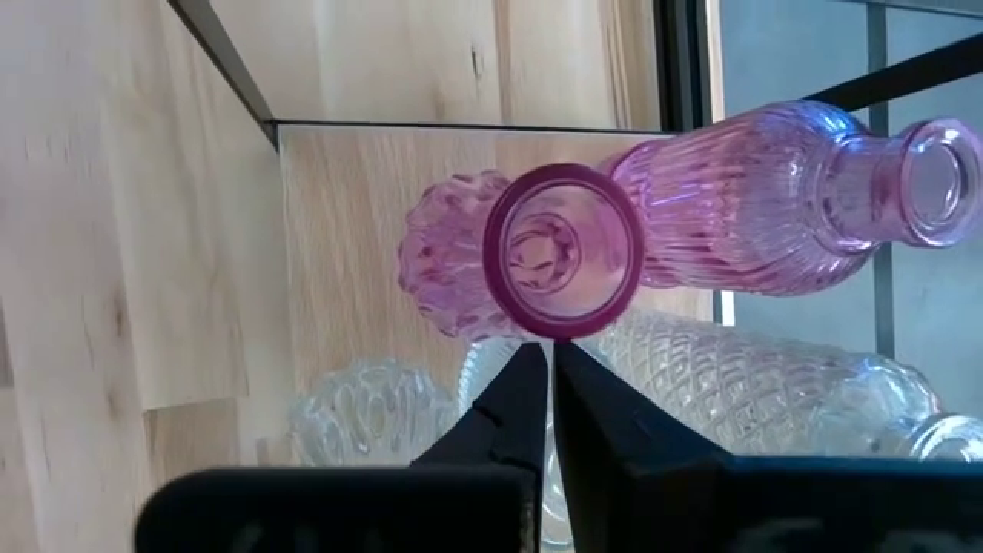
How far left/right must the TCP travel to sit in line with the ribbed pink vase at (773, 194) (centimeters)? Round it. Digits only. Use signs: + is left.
-7
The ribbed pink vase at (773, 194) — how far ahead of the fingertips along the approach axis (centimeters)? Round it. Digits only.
4
